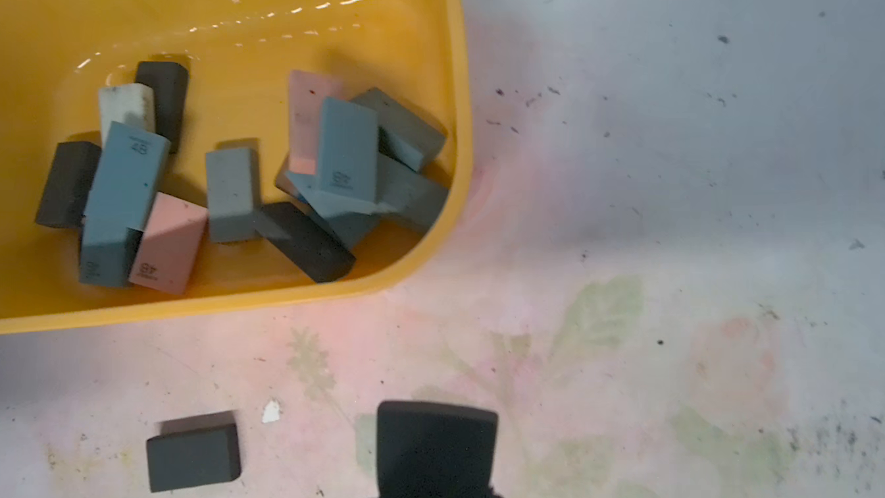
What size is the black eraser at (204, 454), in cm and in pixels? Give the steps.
True span ≈ 4.8 cm
Edges: (148, 463), (239, 450)
Apparent span = √((239 - 148)² + (463 - 450)²) = 92 px
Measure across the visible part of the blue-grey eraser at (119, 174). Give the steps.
True span ≈ 2.9 cm
Edges: (97, 168), (157, 186)
Apparent span = √((157 - 97)² + (186 - 168)²) = 63 px
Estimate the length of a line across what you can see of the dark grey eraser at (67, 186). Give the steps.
True span ≈ 4.5 cm
Edges: (56, 227), (80, 141)
Apparent span = √((80 - 56)² + (227 - 141)²) = 89 px
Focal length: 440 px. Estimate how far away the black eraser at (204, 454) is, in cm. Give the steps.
Depth = focal length · true span / apparent span = 440 · 4.8 / 92 = 23.0 cm
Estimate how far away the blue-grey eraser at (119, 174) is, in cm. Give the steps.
Depth = focal length · true span / apparent span = 440 · 2.9 / 63 = 20.3 cm
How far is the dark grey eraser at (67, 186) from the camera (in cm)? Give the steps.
Depth = focal length · true span / apparent span = 440 · 4.5 / 89 = 22.2 cm
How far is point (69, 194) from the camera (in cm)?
23.2
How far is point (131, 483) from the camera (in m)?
0.24
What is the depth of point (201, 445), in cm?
22.3
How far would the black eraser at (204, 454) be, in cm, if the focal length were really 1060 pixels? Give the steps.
Depth = focal length · true span / apparent span = 1060 · 4.8 / 92 = 55.3 cm
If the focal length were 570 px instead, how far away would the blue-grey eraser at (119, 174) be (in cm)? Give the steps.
Depth = focal length · true span / apparent span = 570 · 2.9 / 63 = 26.2 cm
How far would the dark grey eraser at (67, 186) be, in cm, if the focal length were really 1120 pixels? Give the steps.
Depth = focal length · true span / apparent span = 1120 · 4.5 / 89 = 56.6 cm
